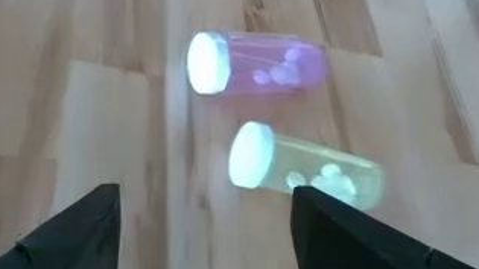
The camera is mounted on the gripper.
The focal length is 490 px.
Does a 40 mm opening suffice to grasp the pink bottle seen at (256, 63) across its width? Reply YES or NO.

YES.

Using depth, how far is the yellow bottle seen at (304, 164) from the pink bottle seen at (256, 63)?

~49 mm.

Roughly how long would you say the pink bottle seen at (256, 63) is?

~67 mm.

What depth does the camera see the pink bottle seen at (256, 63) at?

~216 mm.

